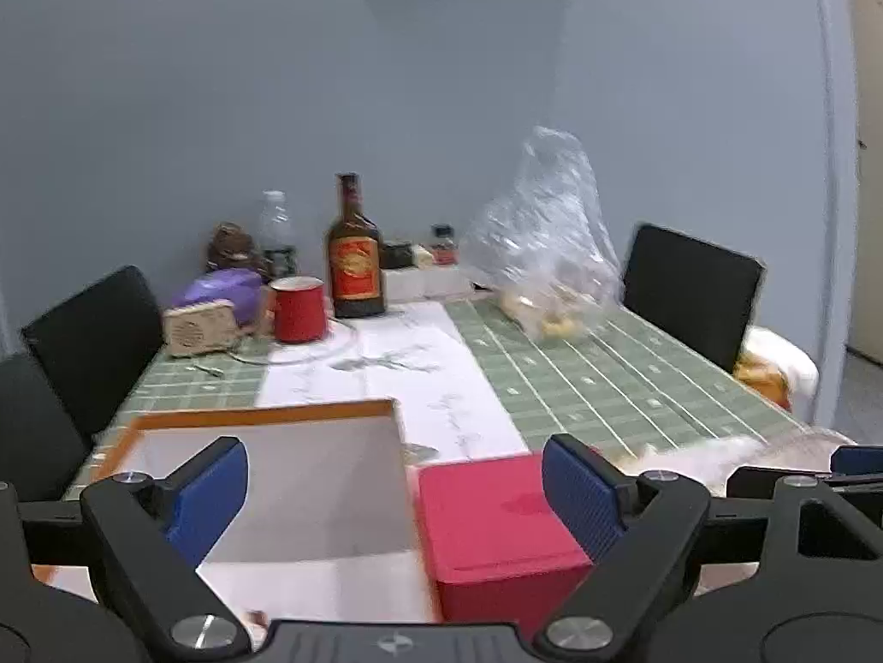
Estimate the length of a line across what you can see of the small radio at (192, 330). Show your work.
True size ≈ 12.0 cm
Endpoints: (163, 336), (236, 322)
Size in pixels = √((236 − 163)² + (336 − 322)²) = 74 px
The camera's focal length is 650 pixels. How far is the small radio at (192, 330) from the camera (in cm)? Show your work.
Distance from the camera = focal length × true size / size in pixels = 650 × 12.0 / 74 = 105.4 cm
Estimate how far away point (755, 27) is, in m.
1.299
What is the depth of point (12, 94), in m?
1.128
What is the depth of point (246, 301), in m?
1.027
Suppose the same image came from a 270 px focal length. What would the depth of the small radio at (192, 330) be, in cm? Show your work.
Distance from the camera = focal length × true size / size in pixels = 270 × 12.0 / 74 = 43.8 cm
